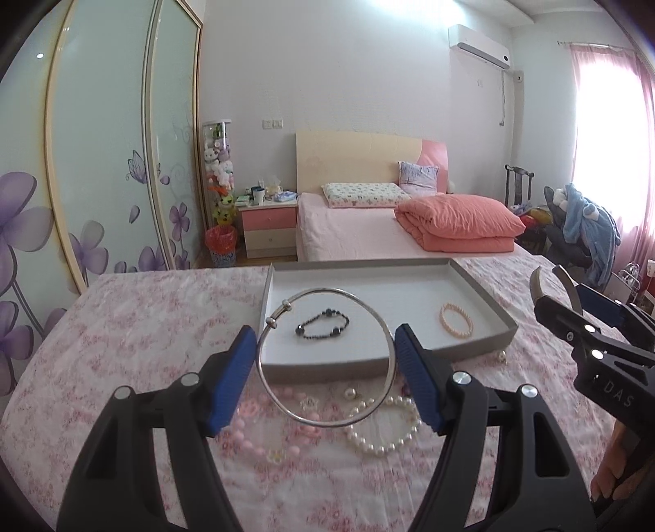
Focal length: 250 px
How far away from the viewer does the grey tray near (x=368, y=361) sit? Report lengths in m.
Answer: roughly 0.234 m
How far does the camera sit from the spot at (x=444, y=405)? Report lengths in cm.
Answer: roughly 6.4 cm
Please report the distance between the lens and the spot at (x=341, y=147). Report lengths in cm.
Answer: roughly 204.3 cm
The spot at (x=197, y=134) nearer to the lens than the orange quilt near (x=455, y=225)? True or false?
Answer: false
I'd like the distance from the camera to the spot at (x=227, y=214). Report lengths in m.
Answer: roughly 1.994 m
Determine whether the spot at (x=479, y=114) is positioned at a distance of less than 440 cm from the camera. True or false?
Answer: true
